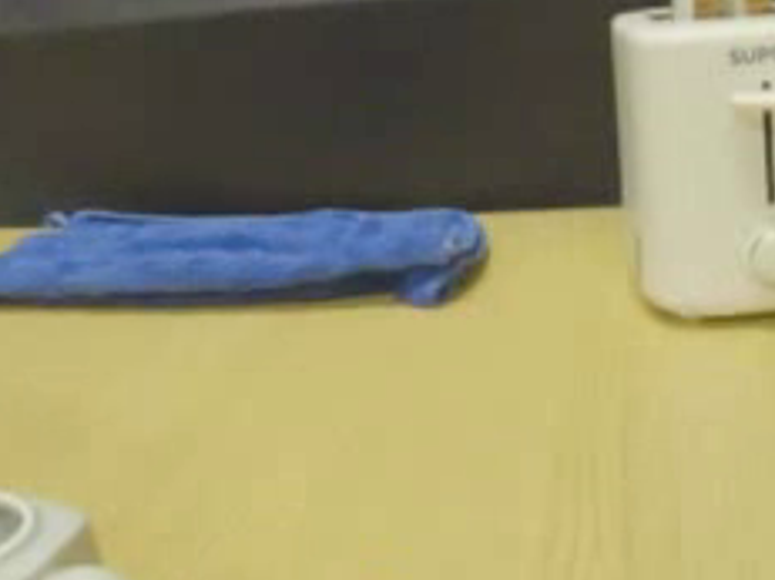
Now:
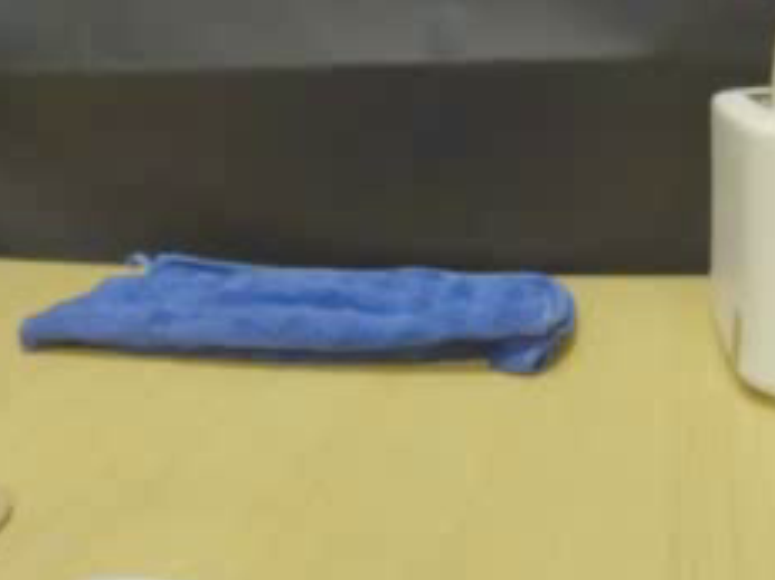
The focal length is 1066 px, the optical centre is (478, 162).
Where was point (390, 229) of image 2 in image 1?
[304, 175]
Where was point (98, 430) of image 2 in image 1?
[5, 382]
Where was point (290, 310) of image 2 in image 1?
[197, 254]
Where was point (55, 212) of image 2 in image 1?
out of view
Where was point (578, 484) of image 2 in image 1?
[470, 405]
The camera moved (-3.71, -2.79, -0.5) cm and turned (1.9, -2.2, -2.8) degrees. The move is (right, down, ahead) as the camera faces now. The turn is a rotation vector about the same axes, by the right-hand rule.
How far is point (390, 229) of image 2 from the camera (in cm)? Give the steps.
Same point in image 1: (304, 175)
Lens distortion: too large to triangulate
Estimated depth ≈ 83.7 cm
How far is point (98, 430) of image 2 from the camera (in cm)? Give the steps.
Same point in image 1: (5, 382)
Lens distortion: too large to triangulate
Estimated depth ≈ 52.7 cm
